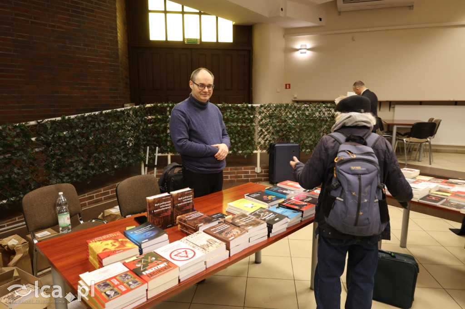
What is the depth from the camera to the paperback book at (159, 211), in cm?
171.6
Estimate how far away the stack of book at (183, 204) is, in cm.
180.6
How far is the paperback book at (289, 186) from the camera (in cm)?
242.8
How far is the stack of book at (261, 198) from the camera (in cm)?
210.0
